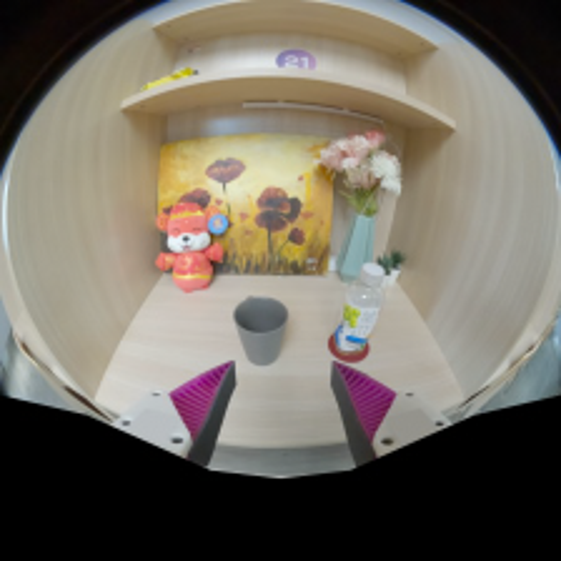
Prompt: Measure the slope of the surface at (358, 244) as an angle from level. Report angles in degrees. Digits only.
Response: 85

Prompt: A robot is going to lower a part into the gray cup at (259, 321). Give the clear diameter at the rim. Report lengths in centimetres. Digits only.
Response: 8.3

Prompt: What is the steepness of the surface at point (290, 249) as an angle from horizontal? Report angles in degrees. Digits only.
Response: 79

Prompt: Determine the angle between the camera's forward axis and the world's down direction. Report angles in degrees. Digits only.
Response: 57

